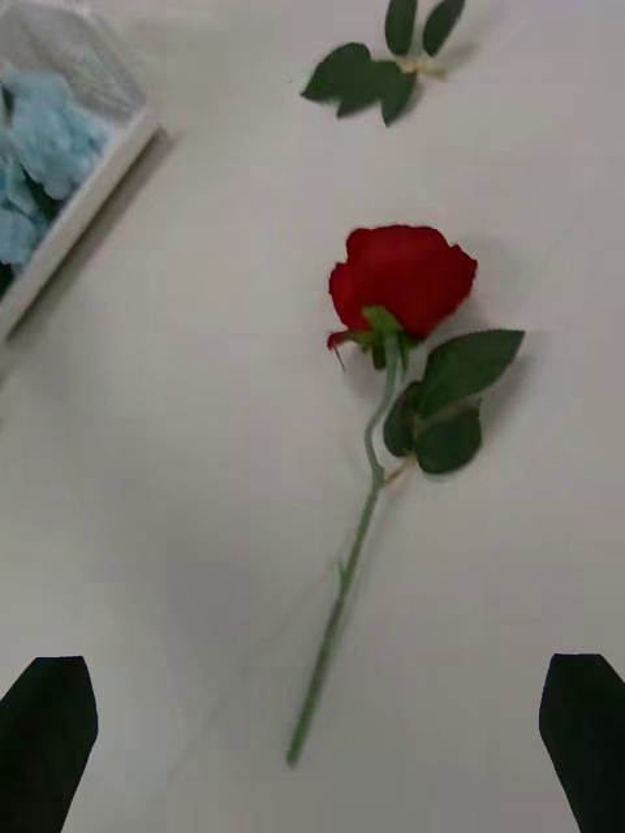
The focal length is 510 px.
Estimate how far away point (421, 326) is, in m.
0.297
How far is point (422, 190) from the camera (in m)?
0.366
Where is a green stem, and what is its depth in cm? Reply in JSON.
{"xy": [322, 664], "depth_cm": 29.6}
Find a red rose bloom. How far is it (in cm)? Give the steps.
Pixel: (419, 279)
Edges: (332, 272), (470, 288)
Apparent span = sqrt((470 - 332)**2 + (288 - 272)**2) = 139 px
True span ~ 8.0 cm
Distance from the camera = focal length * true span / apparent span = 510 * 8.0 / 139 = 29.4 cm
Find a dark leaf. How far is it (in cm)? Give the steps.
Pixel: (452, 371)
Edges: (423, 387), (524, 335)
Apparent span = sqrt((524 - 423)**2 + (387 - 335)**2) = 114 px
True span ~ 6.2 cm
Distance from the camera = focal length * true span / apparent span = 510 * 6.2 / 114 = 27.7 cm
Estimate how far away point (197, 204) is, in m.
0.490
